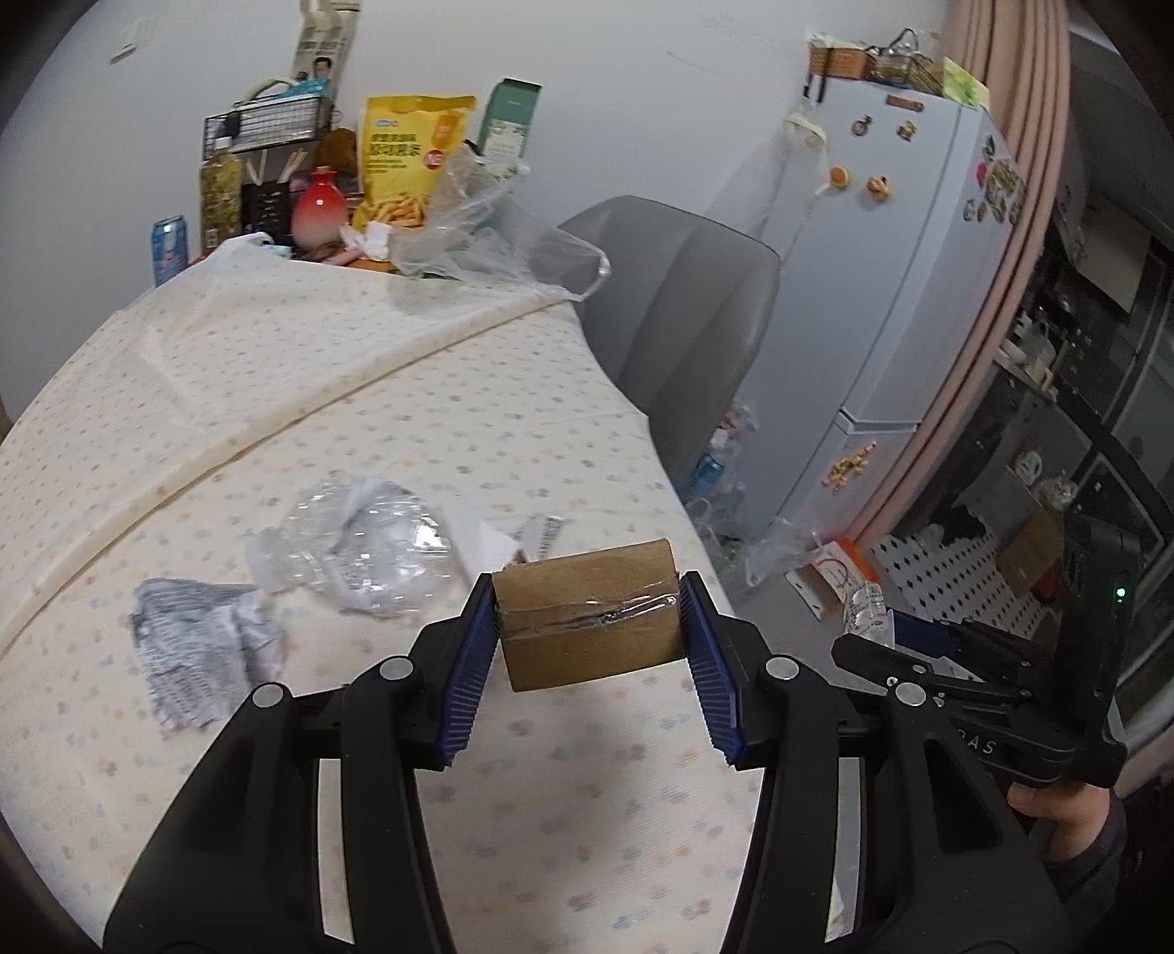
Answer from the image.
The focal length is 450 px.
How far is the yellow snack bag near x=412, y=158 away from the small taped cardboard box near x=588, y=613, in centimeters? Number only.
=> 79.3
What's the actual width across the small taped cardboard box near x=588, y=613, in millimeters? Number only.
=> 44
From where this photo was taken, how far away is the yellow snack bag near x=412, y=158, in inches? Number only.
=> 23.0
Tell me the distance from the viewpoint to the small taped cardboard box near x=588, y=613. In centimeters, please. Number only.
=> 10.5
